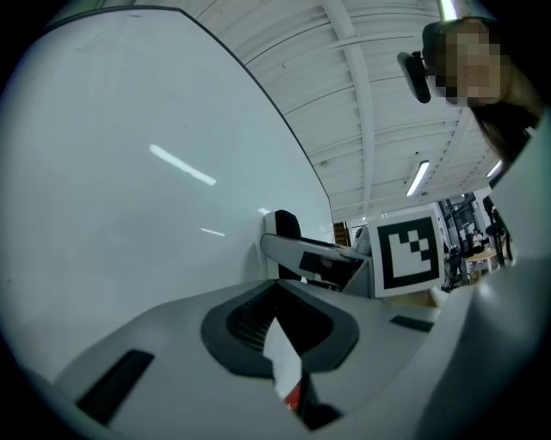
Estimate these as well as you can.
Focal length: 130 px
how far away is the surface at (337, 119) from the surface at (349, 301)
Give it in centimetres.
roughly 203.1 cm
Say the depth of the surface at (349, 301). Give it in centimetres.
I'd estimate 6.7 cm.
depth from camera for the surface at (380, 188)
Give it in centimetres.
Estimated at 263.0 cm.
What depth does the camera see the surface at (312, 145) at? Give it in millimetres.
I'd say 1809 mm.
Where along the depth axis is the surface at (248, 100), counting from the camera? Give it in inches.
Approximately 8.8 in.
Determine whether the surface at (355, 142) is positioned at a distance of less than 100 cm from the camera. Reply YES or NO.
NO
